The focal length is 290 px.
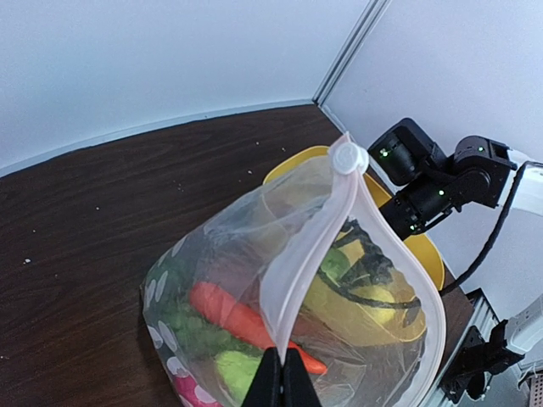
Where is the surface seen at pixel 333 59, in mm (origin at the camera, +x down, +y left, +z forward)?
(-411, -149, 686)

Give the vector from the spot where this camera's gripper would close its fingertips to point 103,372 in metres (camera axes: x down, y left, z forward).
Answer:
(0.146, 0.218, 0.177)

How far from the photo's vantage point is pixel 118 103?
1.415ft

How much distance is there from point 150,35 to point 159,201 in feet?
0.900

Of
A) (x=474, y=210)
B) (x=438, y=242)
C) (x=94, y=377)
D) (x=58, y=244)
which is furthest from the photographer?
(x=438, y=242)

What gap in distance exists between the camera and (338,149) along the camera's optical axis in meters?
0.133

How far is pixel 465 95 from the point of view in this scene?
19.63 inches

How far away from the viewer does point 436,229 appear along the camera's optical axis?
66.1 cm

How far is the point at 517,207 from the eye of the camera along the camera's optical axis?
0.247 m

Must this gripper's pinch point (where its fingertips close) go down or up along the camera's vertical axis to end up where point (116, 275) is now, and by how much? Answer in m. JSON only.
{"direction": "down", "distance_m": 0.033}

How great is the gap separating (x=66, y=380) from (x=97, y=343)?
68mm

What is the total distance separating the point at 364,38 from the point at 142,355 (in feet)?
2.660

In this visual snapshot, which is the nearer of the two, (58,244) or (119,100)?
(58,244)

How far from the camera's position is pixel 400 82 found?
603mm

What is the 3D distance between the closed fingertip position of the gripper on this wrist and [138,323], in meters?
0.307

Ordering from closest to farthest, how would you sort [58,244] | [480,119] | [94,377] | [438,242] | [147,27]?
[94,377] < [58,244] < [147,27] < [480,119] < [438,242]

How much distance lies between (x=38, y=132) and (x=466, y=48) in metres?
0.852

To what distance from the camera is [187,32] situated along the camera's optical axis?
402 millimetres

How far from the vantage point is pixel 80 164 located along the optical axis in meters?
0.402

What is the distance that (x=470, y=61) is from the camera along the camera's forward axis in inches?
18.13

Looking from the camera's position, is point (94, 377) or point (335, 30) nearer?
point (94, 377)

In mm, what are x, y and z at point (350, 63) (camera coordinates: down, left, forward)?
(-401, -194, 680)

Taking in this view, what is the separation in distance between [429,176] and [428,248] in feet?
0.641

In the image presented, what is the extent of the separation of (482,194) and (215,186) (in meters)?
0.403

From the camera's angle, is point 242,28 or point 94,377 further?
point 242,28

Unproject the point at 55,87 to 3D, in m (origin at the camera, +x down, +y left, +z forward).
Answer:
(-0.195, 0.350, 0.323)

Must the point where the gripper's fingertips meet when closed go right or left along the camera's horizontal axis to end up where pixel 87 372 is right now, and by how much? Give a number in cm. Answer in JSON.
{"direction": "left", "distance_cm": 23.8}
